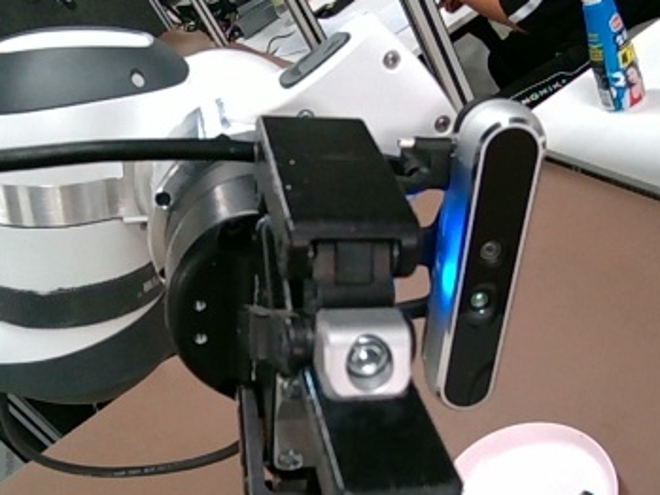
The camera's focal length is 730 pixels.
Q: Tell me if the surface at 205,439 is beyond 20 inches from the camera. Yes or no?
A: yes
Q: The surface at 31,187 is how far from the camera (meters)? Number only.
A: 0.288
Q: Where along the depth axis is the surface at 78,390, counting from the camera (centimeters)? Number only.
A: 33.1
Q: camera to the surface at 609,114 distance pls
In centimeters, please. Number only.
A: 120.7
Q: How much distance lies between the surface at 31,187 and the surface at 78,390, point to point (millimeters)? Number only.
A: 98
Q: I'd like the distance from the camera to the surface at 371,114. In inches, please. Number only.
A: 10.3
